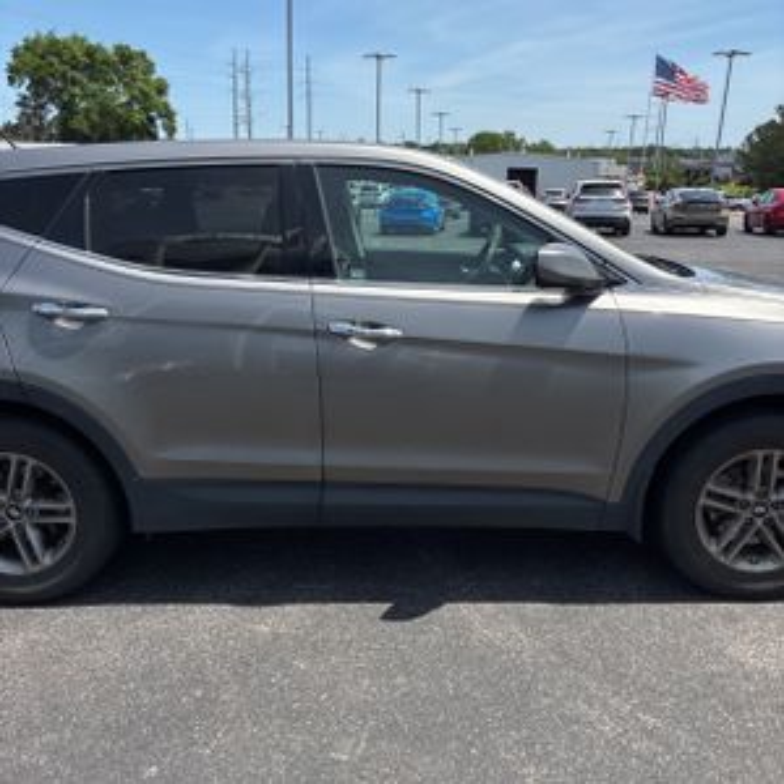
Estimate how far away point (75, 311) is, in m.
2.589
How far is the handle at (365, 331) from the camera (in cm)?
262.1
